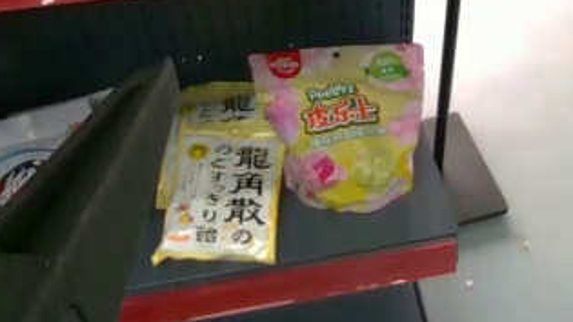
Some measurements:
1. I'd like the distance from the camera to the spot at pixel (341, 255). [centimeters] A rough figure will do. Reply in plain English.
It's 68cm away.
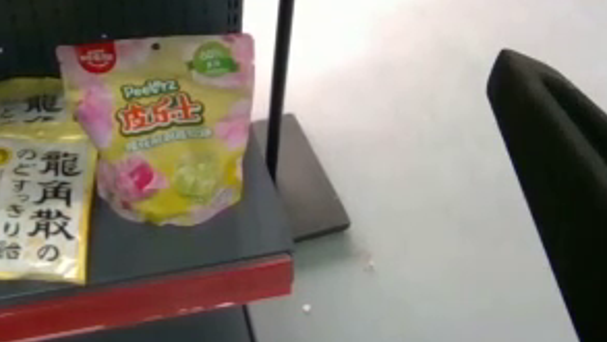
2. I'd like the distance from the camera to the spot at pixel (380, 239). [centimeters] A rough figure will do. Reply in plain English.
It's 143cm away.
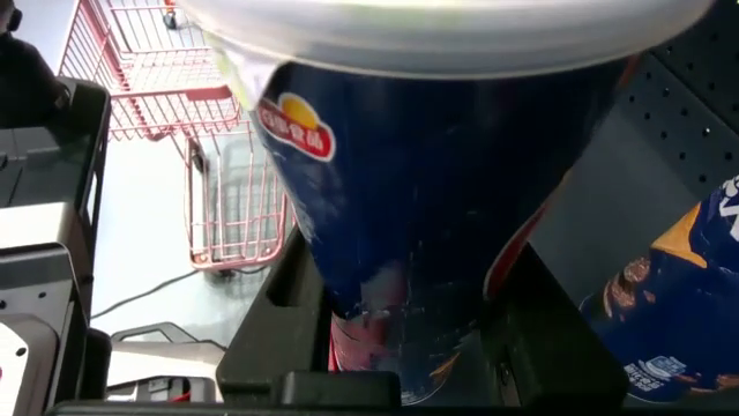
3. I'd like the distance from the camera to the spot at pixel (558, 225). [centimeters] A rough figure will do. Reply in plain English.
It's 28cm away.
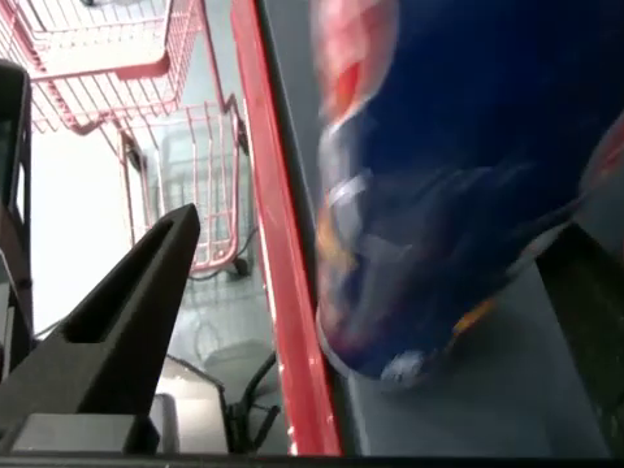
4. I'd like the distance from the camera to the spot at pixel (385, 289). [centimeters] A rough figure will do. Reply in plain English.
It's 11cm away.
